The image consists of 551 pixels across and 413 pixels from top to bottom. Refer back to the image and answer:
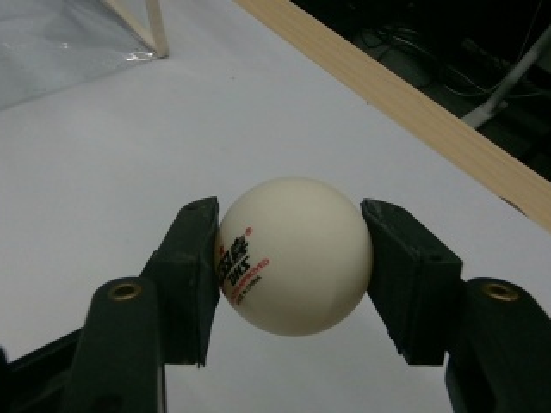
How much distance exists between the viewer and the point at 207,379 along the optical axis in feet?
0.584

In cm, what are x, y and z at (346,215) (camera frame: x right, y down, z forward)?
(1.6, 0.2, 8.7)

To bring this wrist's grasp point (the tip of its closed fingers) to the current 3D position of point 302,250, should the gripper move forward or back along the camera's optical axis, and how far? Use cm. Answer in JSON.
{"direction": "back", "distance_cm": 3.4}

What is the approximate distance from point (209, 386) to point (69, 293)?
86mm

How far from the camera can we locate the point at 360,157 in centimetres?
29.1

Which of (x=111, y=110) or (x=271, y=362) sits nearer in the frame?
(x=271, y=362)

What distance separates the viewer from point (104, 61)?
299 millimetres

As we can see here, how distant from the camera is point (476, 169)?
34.2 cm

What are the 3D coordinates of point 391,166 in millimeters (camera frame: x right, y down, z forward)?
(89, -31, 291)

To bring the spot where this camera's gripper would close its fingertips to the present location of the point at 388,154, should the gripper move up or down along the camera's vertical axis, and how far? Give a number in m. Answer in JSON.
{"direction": "up", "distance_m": 0.048}

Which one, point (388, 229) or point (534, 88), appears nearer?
point (388, 229)

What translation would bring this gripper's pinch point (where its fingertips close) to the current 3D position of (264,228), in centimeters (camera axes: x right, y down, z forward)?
(-0.6, -0.2, -3.1)

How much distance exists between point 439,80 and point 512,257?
1.530 metres

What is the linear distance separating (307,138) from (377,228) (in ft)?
0.696

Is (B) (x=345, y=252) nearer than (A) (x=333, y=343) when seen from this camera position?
Yes

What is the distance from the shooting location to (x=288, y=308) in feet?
0.262

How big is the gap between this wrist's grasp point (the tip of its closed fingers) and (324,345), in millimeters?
112

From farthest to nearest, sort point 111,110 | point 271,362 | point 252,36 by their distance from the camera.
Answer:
1. point 252,36
2. point 111,110
3. point 271,362

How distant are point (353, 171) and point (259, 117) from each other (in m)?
0.085

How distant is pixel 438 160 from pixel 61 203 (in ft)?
0.899

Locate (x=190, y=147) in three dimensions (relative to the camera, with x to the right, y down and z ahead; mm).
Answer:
(-60, -42, 262)

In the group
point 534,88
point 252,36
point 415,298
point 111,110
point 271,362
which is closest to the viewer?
point 415,298

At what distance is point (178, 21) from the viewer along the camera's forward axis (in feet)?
1.163

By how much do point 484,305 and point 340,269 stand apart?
27mm

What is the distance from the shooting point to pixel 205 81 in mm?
308

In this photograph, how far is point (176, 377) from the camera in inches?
6.91

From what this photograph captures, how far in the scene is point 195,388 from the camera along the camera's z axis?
0.175 metres
